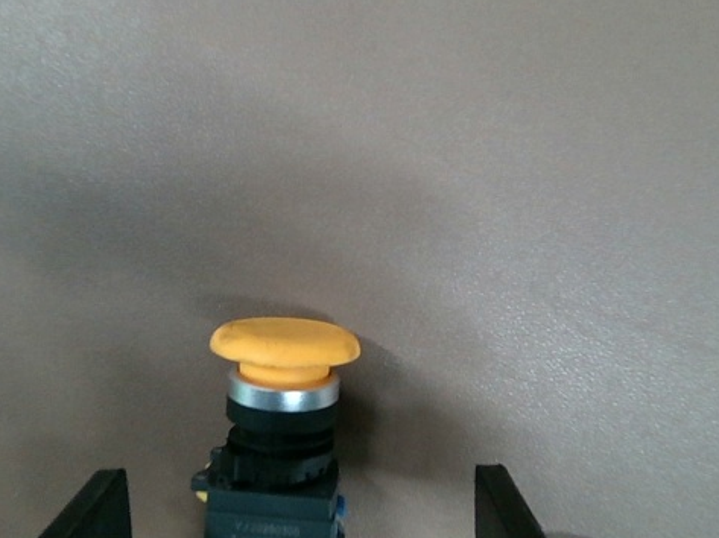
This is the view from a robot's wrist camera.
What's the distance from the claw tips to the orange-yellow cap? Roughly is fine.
Distance is 45 mm.

